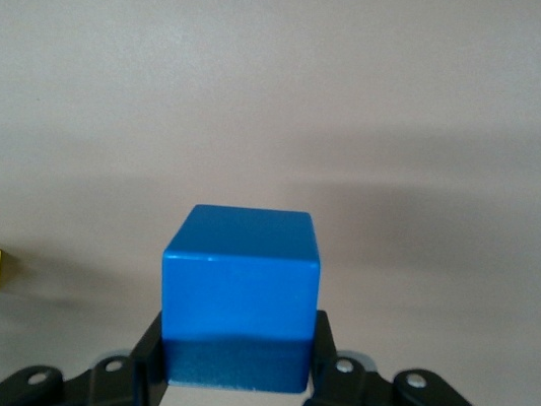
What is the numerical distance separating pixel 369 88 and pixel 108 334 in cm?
35.2

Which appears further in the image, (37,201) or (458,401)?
(37,201)

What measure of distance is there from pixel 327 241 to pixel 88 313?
10.07 inches

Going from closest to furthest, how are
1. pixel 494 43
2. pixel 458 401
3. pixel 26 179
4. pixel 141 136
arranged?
pixel 458 401 → pixel 494 43 → pixel 141 136 → pixel 26 179

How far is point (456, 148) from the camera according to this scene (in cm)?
32.1

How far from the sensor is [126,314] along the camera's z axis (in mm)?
401

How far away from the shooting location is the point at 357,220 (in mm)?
347

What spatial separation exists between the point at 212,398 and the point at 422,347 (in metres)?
0.222

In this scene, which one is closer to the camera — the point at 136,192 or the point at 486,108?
the point at 486,108

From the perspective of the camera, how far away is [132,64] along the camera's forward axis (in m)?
0.328

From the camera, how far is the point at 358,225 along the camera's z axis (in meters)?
0.349

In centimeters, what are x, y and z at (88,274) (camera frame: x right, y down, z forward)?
(-18.1, 7.1, 39.2)

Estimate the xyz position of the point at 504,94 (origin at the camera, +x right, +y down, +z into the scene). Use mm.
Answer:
(185, -85, 305)

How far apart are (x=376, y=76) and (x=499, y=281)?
213 mm

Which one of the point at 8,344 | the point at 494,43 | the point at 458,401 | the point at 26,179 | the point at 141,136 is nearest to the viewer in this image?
the point at 458,401

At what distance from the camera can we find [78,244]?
384mm

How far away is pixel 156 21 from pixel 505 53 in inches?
10.94

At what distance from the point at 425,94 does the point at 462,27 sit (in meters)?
0.055

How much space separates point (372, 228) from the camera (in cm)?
34.8

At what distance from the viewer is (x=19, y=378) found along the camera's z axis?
0.348ft

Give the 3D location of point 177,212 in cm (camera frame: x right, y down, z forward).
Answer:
(-8.6, 0.9, 36.3)

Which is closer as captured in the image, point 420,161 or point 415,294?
point 420,161

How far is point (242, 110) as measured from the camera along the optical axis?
0.330 metres
